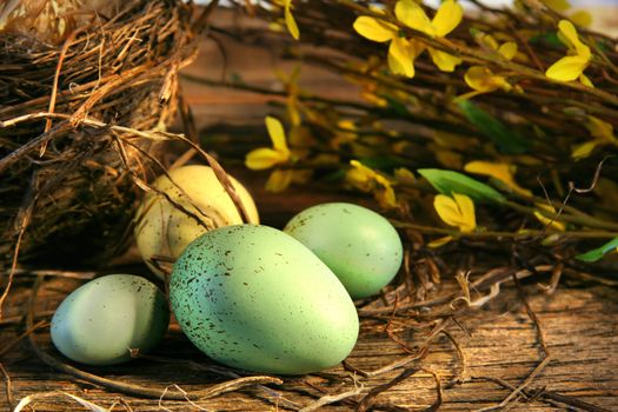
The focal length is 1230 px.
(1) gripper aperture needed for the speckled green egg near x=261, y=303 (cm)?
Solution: 4.2
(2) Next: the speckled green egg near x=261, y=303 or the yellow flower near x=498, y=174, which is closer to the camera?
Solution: speckled green egg
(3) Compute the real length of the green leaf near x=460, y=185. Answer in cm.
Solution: 3.3
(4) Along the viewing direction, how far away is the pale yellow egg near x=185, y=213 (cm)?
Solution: 40.6
